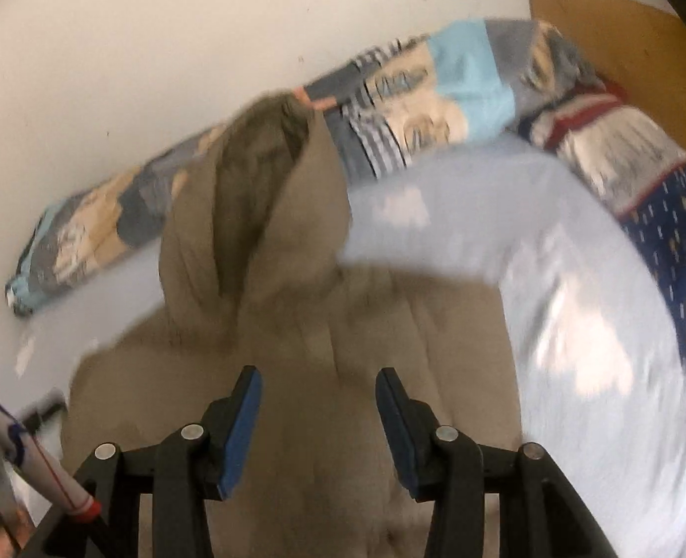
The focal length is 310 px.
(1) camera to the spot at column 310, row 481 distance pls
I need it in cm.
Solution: The camera is 15.8 centimetres from the spot at column 310, row 481.
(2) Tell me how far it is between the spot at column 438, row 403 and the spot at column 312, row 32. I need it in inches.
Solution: 38.3 inches
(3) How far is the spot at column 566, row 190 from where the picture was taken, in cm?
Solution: Maybe 39.0 centimetres.
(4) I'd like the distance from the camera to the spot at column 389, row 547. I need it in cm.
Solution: About 13.6 centimetres from the camera.
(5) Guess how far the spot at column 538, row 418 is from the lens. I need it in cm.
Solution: 20.3 centimetres or so.
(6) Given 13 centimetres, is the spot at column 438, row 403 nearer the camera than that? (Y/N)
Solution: N.
